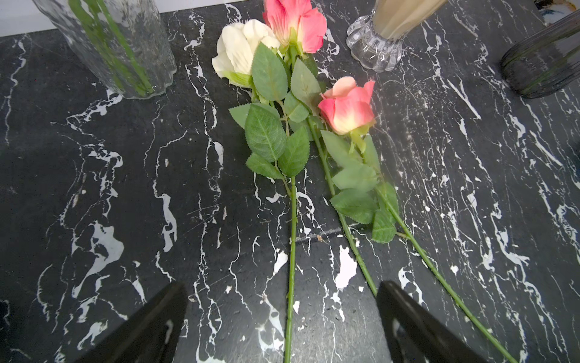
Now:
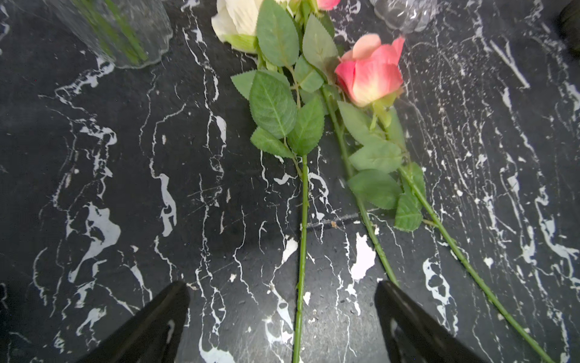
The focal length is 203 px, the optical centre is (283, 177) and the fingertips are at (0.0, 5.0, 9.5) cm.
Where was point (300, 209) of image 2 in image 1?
[289, 224]
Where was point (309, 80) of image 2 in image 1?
[296, 112]
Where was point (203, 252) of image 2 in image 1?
[201, 266]
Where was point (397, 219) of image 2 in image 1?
[374, 233]
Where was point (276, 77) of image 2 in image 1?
[268, 110]
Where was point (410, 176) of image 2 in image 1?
[384, 195]
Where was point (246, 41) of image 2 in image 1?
[242, 78]
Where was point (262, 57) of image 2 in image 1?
[256, 92]
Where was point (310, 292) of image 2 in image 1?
[299, 301]
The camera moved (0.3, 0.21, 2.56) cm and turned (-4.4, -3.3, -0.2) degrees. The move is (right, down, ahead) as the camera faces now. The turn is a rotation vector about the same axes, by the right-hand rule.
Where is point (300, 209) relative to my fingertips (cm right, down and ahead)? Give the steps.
Match in image 1: (289, 224)
Lens distortion: small
With the camera's turn undone = (289, 224) rotated by (4.4, 3.3, 0.2) degrees = (300, 208)
Disparity in y = 208 - 209 = -1 px, too small to triangulate
Depth by eye ~ 19.9 cm
Right of the camera ~ 1.6 cm
Down from the camera ~ 2.9 cm
From the fingertips = (right, down, depth) - fingertips = (1.6, 2.9, 19.9) - (0.0, 5.0, 9.5) = (1.6, -2.1, 10.4) cm
Between the fingers? no
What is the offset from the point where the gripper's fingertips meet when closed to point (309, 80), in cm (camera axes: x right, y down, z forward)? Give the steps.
Match in image 1: (296, 112)
Lens distortion: small, but non-square pixels can throw off triangulation
Depth by eye ~ 20.3 cm
Right of the camera ~ 2.5 cm
Down from the camera ~ -9.1 cm
From the fingertips = (right, down, depth) - fingertips = (2.5, -9.1, 20.3) - (0.0, 5.0, 9.5) = (2.5, -14.1, 10.8) cm
Between the fingers? no
